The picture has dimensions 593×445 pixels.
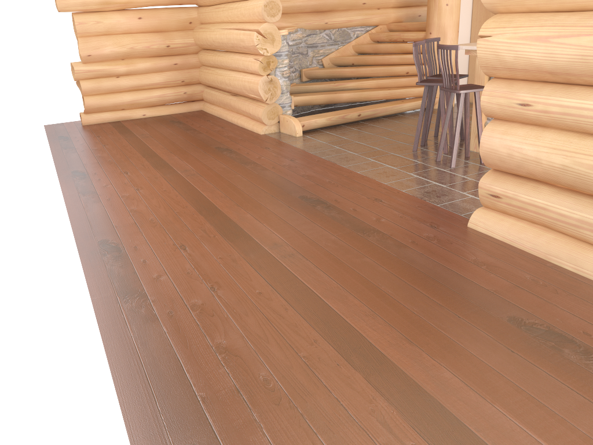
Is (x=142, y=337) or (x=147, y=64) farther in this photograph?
(x=147, y=64)

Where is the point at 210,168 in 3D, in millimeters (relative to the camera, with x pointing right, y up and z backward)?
(-1070, 674, -6392)

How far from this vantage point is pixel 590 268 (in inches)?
132

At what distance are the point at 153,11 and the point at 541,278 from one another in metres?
8.77

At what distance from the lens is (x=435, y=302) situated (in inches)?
126

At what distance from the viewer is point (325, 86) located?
8891mm

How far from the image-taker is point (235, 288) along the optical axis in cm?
351

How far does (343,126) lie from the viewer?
27.1ft

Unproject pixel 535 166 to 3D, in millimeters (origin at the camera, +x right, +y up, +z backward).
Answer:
(1687, 395, -3627)

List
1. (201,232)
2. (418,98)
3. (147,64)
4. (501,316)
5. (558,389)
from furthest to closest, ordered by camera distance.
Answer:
(147,64), (418,98), (201,232), (501,316), (558,389)

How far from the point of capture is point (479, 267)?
11.8 feet

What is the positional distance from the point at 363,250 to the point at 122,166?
4.07 metres

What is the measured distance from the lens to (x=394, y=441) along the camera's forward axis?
219 centimetres

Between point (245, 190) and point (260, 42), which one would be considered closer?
point (245, 190)

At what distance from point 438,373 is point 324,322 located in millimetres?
748

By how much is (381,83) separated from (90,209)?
571 cm

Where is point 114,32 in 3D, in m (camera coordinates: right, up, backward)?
(-3.36, 3.50, -9.46)

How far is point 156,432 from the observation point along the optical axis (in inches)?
91.2

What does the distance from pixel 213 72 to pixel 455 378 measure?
8.25m

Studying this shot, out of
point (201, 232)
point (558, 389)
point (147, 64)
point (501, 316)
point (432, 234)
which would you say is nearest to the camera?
point (558, 389)

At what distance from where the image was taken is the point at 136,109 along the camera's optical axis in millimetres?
10055

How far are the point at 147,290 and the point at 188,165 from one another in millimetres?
3272

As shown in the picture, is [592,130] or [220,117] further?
[220,117]
